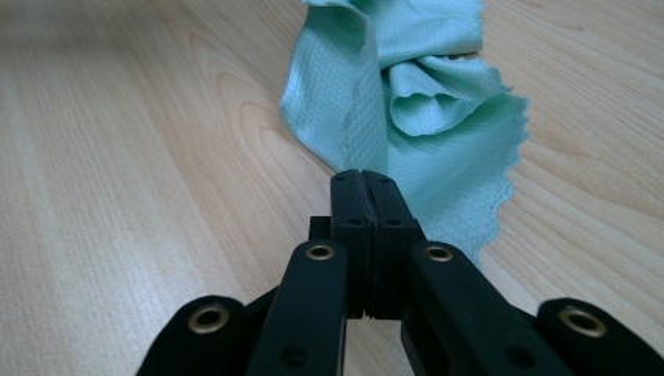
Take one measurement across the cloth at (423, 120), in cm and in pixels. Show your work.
Physical span ~ 12.1 cm
Opposite edges: (286, 88), (521, 143)
Span in the image = sqrt((521 - 286)**2 + (143 - 88)**2) = 241 px
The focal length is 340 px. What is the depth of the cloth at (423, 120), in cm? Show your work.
Depth = focal length * physical span / span in the image = 340 * 12.1 / 241 = 17.1 cm
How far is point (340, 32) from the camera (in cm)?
18.1
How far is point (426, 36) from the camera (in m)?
0.198
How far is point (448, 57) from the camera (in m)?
0.206
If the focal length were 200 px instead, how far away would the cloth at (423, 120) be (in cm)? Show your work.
Depth = focal length * physical span / span in the image = 200 * 12.1 / 241 = 10.0 cm
